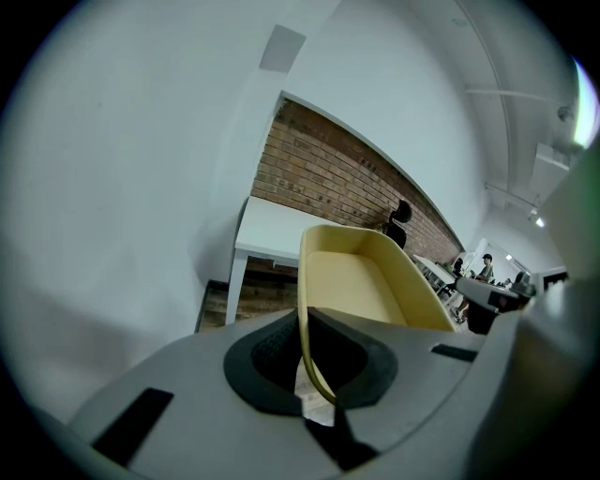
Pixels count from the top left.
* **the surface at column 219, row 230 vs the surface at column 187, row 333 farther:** the surface at column 219, row 230
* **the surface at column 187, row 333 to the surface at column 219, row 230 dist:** 60 cm
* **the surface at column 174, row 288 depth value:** 37 cm
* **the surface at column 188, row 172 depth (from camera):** 33 cm
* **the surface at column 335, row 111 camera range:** 65 cm
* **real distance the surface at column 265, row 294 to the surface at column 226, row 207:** 81 cm
